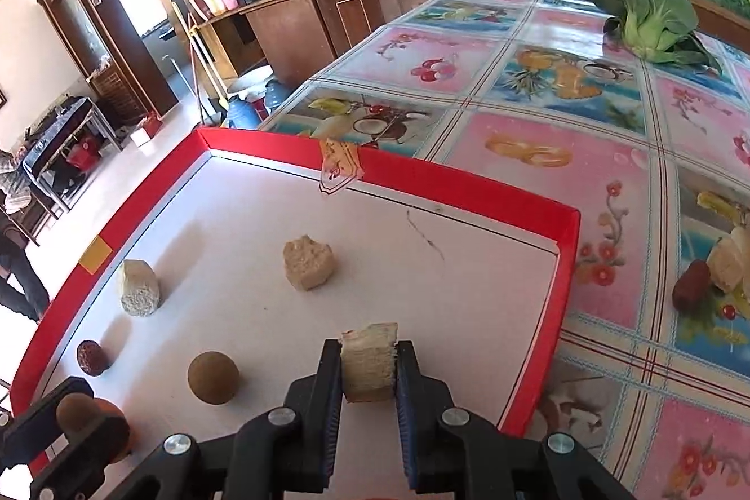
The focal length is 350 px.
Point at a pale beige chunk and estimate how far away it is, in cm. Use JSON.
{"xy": [369, 359], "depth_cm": 11.0}
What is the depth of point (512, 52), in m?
0.264
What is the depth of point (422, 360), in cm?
12.6
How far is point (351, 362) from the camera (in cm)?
11.0
